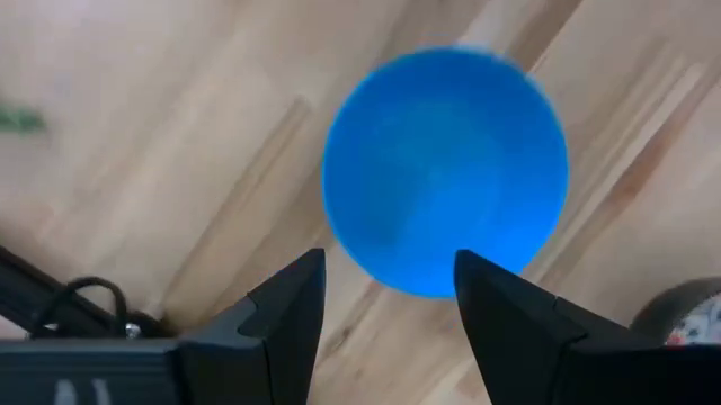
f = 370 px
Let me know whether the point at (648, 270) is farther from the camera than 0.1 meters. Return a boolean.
True
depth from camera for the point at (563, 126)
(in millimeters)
228 millimeters.
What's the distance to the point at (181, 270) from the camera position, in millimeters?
217 millimeters.
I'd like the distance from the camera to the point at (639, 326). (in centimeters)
21.6 centimeters.
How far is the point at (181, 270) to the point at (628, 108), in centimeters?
29.5 centimeters.
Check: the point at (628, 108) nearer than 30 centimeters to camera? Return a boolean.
True
